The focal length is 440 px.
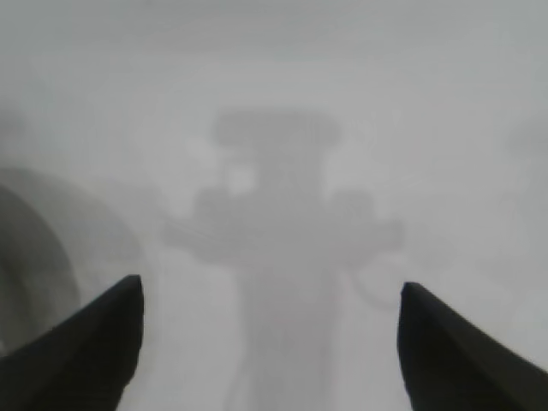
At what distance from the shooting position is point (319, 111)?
294mm

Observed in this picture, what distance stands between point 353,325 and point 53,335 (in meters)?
0.251

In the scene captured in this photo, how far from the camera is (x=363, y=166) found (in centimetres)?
29.7

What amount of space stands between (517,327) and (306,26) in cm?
24.8

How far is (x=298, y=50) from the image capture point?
29.0 cm

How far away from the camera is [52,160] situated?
0.301 meters

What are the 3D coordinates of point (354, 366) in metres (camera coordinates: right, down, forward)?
(0.055, 0.120, 0.312)

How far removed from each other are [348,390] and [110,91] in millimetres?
263

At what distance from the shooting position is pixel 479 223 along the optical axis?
299 millimetres

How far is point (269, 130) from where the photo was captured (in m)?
0.297

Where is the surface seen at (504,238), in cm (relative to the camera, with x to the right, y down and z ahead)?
(15.4, 2.8, 30.0)

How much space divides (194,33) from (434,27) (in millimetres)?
156

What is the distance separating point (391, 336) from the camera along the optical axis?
31.0cm

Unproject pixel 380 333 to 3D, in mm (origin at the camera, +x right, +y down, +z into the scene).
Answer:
(73, 96, 310)

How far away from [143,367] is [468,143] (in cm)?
27.2

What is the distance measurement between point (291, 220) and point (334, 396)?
0.422 feet

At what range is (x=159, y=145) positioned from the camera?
300 mm

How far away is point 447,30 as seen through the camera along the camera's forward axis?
0.936ft
